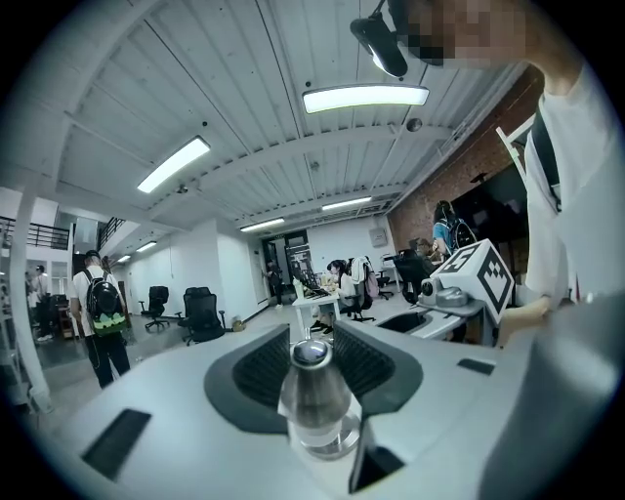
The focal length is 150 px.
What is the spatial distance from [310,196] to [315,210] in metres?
0.74

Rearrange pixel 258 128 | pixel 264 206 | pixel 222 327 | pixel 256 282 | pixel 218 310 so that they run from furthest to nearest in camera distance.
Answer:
pixel 256 282 → pixel 264 206 → pixel 218 310 → pixel 222 327 → pixel 258 128

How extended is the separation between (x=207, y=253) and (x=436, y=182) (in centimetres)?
547.0

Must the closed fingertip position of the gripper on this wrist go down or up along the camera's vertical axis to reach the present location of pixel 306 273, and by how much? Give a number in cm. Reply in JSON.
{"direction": "down", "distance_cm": 27.5}

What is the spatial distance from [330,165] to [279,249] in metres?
3.05

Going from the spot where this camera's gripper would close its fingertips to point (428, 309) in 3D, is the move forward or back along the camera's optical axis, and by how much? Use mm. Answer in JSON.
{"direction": "forward", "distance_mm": 33}

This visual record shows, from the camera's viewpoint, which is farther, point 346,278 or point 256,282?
point 256,282

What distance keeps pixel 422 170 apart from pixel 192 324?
5751 mm

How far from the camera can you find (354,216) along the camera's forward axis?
444.1cm

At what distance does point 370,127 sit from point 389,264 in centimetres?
373.7

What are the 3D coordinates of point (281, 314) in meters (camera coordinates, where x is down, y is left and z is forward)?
(1.799, 0.846, 3.840)

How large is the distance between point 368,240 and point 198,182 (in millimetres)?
4465

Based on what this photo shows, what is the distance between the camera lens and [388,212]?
440.0 centimetres

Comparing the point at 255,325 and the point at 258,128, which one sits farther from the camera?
the point at 255,325

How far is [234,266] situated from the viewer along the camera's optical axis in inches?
143.37

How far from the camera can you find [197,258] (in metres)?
3.12

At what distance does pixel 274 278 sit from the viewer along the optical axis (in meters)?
4.67

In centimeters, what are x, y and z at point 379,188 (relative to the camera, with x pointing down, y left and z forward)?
(-165.6, -181.2, 362.8)

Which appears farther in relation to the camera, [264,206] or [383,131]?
[264,206]

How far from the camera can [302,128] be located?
1.58 m

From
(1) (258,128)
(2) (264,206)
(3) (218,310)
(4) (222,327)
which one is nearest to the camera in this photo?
(1) (258,128)

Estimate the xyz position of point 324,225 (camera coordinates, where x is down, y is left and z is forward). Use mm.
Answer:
(-785, -387, 4582)

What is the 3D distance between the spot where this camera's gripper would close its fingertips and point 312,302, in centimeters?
179.9

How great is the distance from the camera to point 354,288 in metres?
2.21

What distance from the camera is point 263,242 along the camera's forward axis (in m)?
4.86

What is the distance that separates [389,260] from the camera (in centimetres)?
429.1

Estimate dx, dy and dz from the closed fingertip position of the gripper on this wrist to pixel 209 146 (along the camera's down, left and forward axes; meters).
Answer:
(-1.088, 1.038, 1.011)
